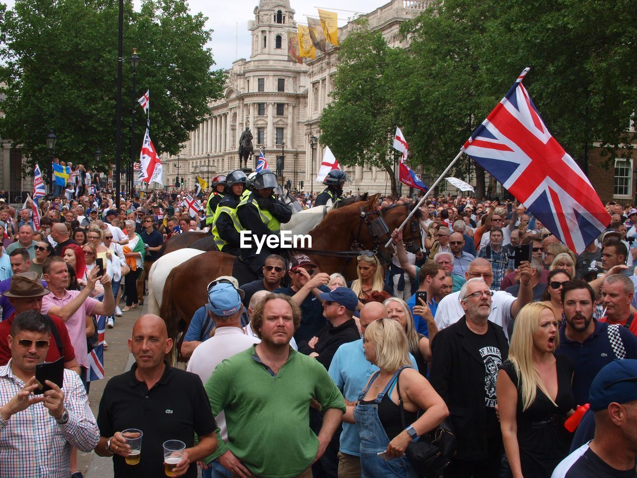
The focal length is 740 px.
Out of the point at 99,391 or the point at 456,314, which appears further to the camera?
the point at 99,391

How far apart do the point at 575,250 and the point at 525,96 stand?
1744 millimetres

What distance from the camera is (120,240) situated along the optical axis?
13.8 m

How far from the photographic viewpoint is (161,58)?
150 feet

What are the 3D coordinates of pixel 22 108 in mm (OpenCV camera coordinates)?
(-18003, -7905, 44781)

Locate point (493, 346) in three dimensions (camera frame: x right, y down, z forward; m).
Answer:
(1.19, 0.73, 5.02)

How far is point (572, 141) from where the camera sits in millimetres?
25484

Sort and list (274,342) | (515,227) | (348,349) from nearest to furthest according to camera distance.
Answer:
(274,342)
(348,349)
(515,227)

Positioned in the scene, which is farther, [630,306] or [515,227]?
[515,227]

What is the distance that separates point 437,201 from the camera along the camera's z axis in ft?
101

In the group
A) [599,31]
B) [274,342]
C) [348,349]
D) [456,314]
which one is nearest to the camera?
[274,342]

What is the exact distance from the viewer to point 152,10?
49.8 metres

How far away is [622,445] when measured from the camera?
111 inches

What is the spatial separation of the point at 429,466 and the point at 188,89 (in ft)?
151

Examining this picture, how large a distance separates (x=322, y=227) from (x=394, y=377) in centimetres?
501

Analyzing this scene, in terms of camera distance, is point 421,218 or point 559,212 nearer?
point 559,212

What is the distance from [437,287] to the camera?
6602mm

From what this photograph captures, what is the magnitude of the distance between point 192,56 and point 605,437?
46.8 metres

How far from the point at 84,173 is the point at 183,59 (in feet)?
37.0

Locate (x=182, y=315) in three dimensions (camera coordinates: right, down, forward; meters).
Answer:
(-1.57, 0.88, 8.52)

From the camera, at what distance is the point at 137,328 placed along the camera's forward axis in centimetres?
397

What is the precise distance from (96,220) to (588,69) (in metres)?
16.3

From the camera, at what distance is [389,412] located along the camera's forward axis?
432 cm
